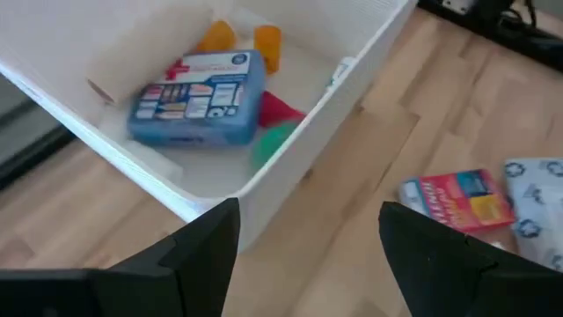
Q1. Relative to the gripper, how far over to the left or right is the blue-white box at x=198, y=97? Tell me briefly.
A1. 12 centimeters left, roughly.

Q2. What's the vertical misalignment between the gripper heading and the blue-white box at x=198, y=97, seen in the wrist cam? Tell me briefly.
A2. Around 1 centimeter up, I think.

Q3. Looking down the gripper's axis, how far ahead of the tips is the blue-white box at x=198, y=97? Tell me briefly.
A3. About 26 centimeters along the axis.

